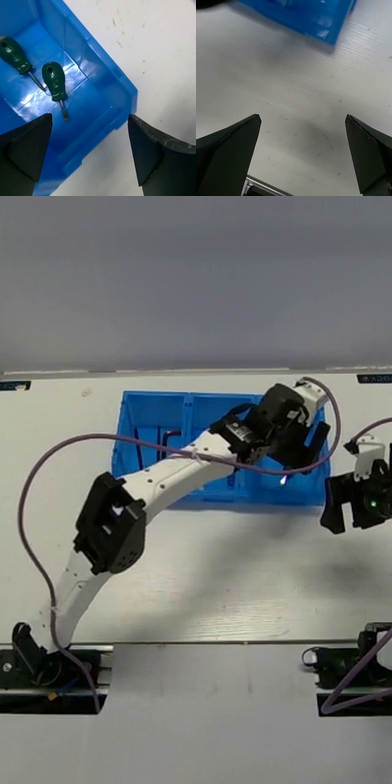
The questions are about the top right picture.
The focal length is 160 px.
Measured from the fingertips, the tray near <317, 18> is 16 centimeters away.
